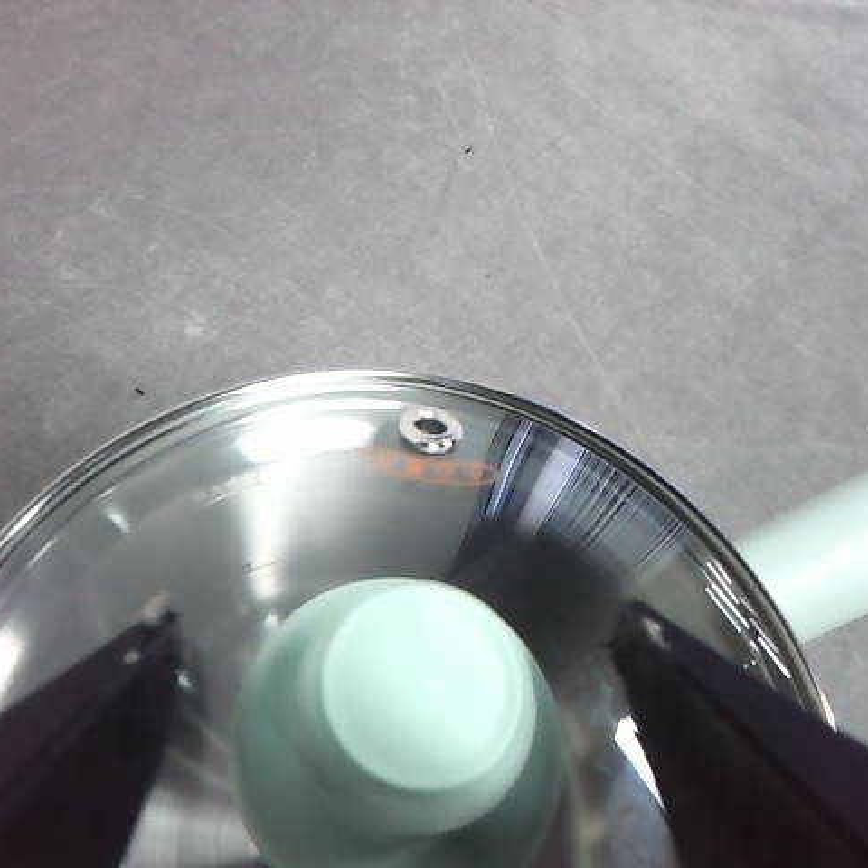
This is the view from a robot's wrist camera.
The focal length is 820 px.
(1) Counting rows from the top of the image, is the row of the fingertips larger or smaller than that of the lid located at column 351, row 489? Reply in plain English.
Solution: The row number is larger for the fingertips.
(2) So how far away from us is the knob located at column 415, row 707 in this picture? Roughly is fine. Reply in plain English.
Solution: In camera coordinates, the knob located at column 415, row 707 has a depth of 10 cm.
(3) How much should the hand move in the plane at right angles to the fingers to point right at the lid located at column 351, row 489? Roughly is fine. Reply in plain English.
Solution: Lining the jaws up with the lid located at column 351, row 489 requires a translation of 1 cm to the left and 0 cm up.
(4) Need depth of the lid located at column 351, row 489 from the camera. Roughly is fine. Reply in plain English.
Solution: The depth of the lid located at column 351, row 489 is 16 cm.
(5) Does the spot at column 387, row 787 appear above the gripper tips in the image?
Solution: No.
